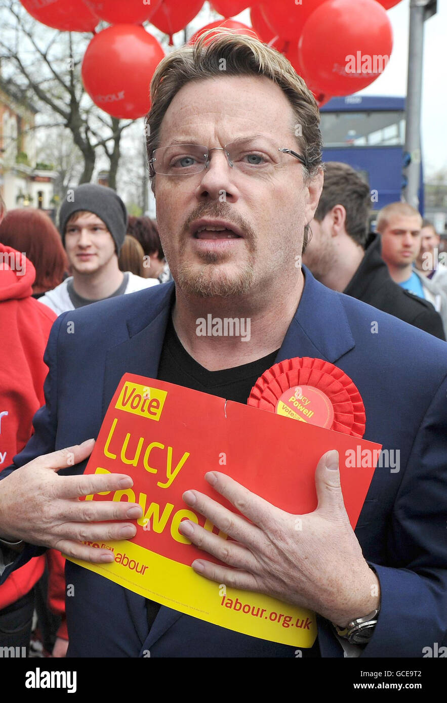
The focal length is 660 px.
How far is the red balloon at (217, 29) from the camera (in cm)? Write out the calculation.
Edge pixels: (189, 40), (258, 36)
Physical size ≈ 19.5 cm
Apparent size = sqrt((258 - 189)^2 + (40 - 36)^2) = 69 px
Distance from the camera = focal length * physical size / apparent size = 660 * 19.5 / 69 = 186.5 cm
